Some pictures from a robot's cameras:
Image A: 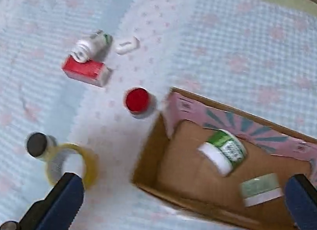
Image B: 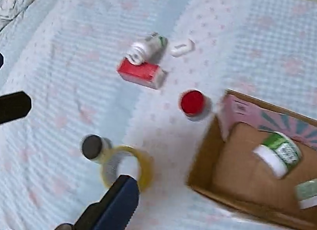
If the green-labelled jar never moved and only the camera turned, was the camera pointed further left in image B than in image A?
yes
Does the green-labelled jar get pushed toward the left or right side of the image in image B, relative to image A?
right
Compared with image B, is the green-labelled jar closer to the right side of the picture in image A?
no
